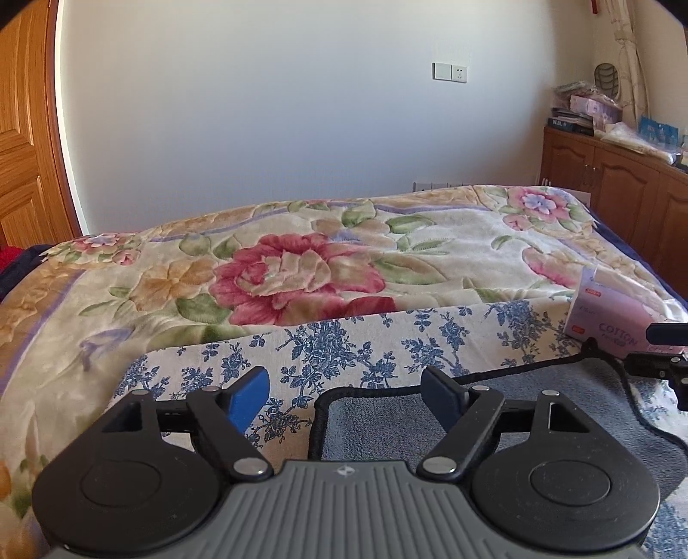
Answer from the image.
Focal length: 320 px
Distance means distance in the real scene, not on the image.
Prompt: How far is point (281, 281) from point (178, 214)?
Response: about 119.0 cm

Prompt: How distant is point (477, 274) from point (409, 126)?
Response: about 110.0 cm

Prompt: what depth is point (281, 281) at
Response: about 46.2 cm

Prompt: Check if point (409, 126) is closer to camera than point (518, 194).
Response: no

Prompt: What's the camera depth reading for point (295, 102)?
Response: about 115.4 cm

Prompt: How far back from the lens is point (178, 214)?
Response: about 134.1 cm

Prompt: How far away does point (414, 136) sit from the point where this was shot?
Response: about 129.6 cm

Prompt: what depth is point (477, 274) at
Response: about 45.0 cm

